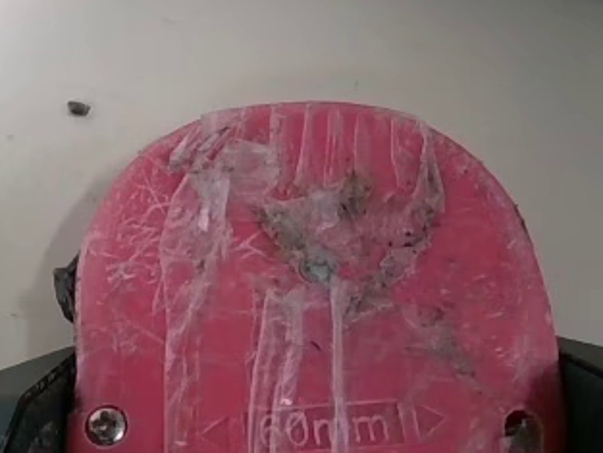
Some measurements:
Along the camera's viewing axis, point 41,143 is 12.0 centimetres out.
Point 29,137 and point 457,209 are 6.9 centimetres apart.
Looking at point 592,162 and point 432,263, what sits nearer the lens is point 432,263.
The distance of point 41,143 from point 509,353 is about 7.8 centimetres.
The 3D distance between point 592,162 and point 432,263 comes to 4.5 centimetres.
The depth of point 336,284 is 9.1 centimetres.
